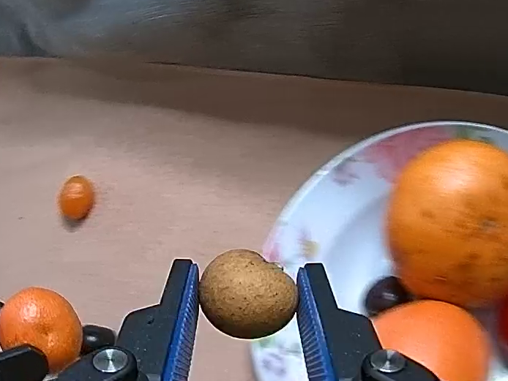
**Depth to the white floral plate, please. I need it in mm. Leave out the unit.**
218

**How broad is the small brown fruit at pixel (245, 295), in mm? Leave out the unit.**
25

